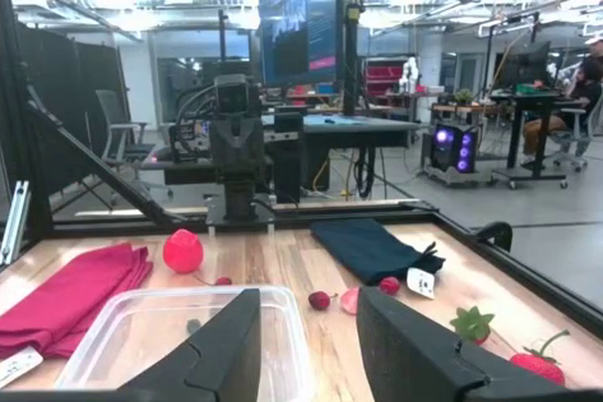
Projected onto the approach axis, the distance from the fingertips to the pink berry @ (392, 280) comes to 37 cm.
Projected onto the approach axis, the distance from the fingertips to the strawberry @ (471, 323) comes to 25 cm.
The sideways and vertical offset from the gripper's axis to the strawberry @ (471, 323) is 19 cm right and 17 cm down.
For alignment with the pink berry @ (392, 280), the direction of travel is right.
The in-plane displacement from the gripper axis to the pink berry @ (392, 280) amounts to 14 cm right and 19 cm down.
